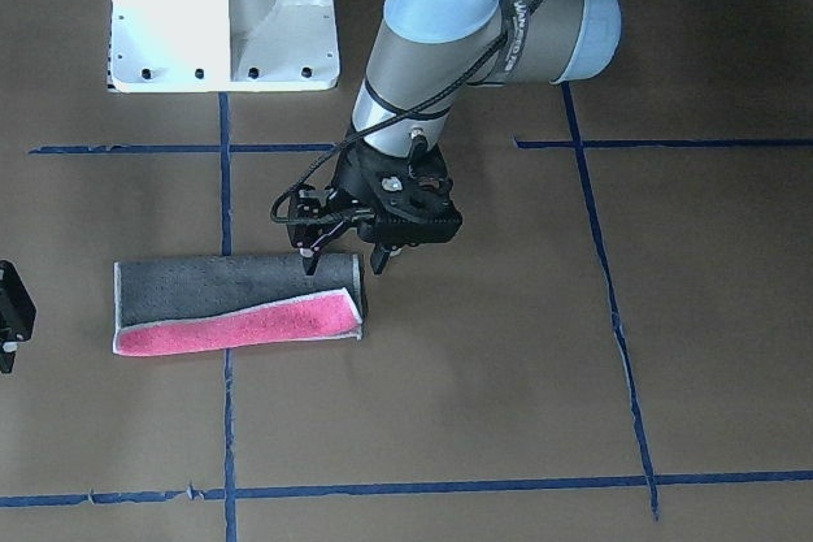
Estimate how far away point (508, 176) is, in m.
1.002
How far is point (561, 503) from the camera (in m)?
0.846
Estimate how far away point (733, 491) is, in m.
0.855
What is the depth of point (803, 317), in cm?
93.7
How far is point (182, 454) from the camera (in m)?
0.849
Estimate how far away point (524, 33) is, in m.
0.676
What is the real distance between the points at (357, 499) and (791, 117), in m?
0.709
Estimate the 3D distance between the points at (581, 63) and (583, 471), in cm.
37.0
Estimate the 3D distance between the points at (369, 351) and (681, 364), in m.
0.320
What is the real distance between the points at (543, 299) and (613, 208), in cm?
15.1
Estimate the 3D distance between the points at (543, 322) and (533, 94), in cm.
30.8
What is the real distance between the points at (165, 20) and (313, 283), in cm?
39.3
